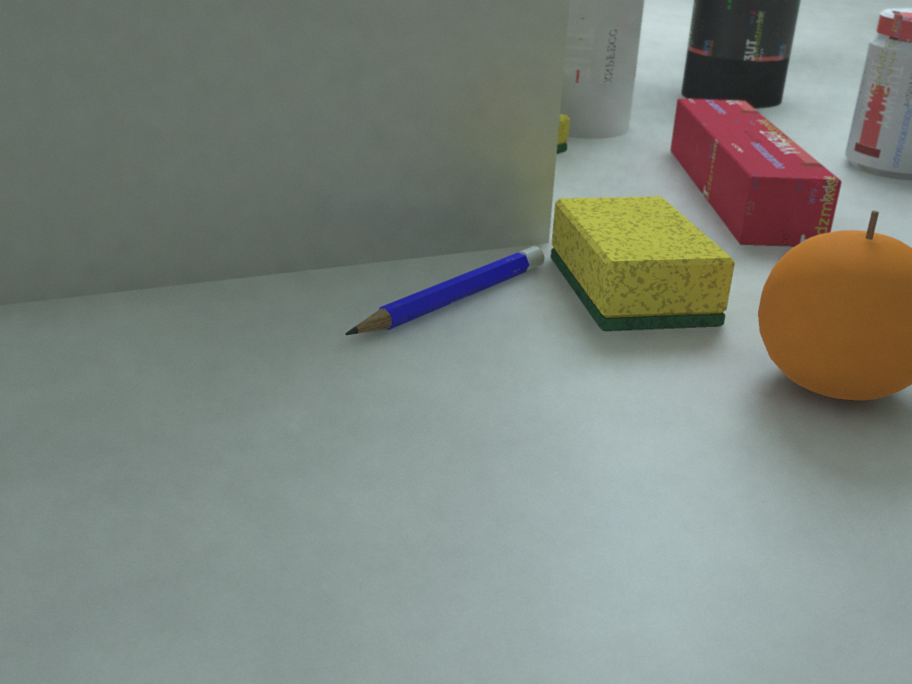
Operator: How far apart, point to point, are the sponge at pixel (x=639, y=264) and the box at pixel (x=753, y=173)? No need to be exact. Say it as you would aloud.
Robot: fourteen centimetres
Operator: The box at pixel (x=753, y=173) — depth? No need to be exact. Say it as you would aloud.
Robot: fifty-two centimetres
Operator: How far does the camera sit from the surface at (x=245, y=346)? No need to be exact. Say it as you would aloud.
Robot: forty centimetres
